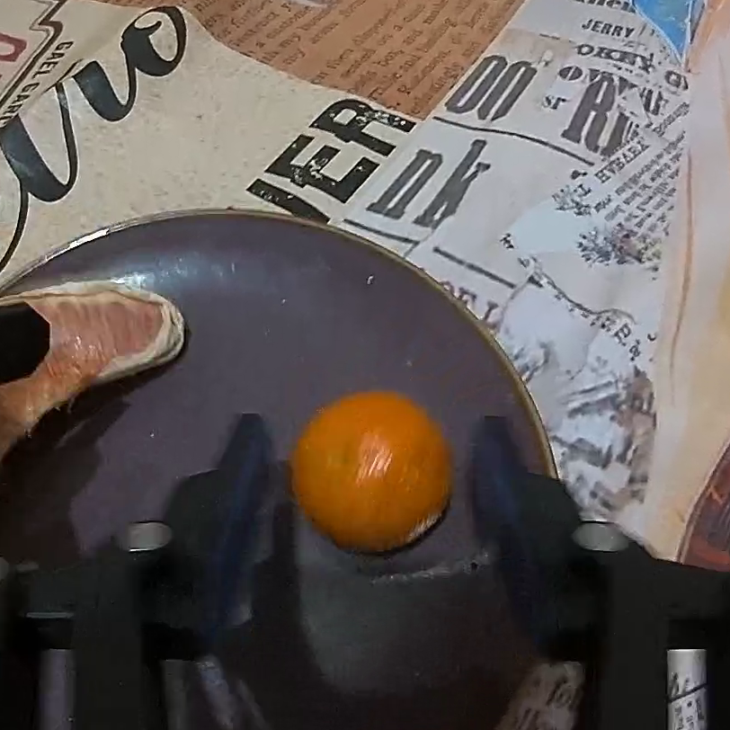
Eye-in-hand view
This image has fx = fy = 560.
Operator: I'm wondering whether the small mandarin at [371, 458] is less wide than 82mm. Answer yes or no.
Robot: Yes
Operator: From this vantage point, how far off is the small mandarin at [371, 458]? Answer in mm.
Robot: 115mm
Operator: What distance separates the dark round plate from the camera? Answer in mm.
Robot: 107mm
